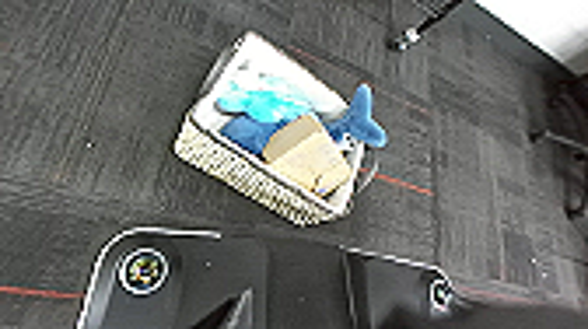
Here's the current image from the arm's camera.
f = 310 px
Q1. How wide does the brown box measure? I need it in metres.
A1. The width of the brown box is 0.118 meters.

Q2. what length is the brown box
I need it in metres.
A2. The estimated length of the brown box is 0.196 meters.

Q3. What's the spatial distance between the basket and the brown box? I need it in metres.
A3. Measured in 3D, the distance from the basket to the brown box is 0.164 meters.

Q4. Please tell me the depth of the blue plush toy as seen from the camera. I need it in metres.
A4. The distance between the lens and the blue plush toy is 0.739 meters.

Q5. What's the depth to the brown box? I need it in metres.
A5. From the viewpoint of this photo, the brown box is 0.657 meters away.

